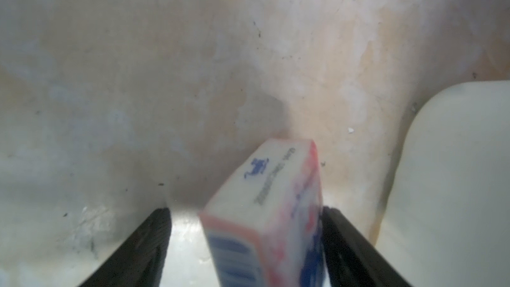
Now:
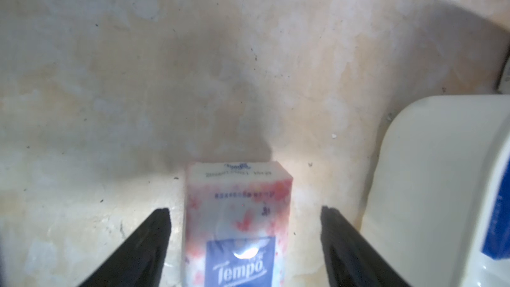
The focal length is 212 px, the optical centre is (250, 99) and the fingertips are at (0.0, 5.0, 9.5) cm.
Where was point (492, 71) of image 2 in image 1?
out of view
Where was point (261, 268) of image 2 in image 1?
out of view
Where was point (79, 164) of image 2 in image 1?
[32, 170]
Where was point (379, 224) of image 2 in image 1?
[403, 233]
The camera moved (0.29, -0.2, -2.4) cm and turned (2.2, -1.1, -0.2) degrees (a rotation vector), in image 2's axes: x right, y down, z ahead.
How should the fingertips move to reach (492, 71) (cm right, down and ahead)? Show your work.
In image 1: out of view, so can't triangulate
Depth by eye ≈ 17.0 cm
Right of the camera = (x - centre x) × depth / focal length = (492 - 250) × 17.0 / 212 = 19.4 cm
Down from the camera = (y - centre y) × depth / focal length = (71 - 99) × 17.0 / 212 = -2.2 cm
From the fingertips = (right, down, depth) - fingertips = (19.4, -2.2, 17.0) - (0.0, 5.0, 9.5) = (19.4, -7.2, 7.5) cm
Would the fingertips close on that exact spot? no
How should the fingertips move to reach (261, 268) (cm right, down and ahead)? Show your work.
In image 1: out of view, so can't triangulate
Depth by eye ≈ 9.7 cm
Right of the camera ≈ 0.5 cm
Down from the camera ≈ 7.3 cm
From the fingertips = (right, down, depth) - fingertips = (0.5, 7.3, 9.7) - (0.0, 5.0, 9.5) = (0.5, 2.3, 0.2) cm
Would the fingertips close on that exact spot? no
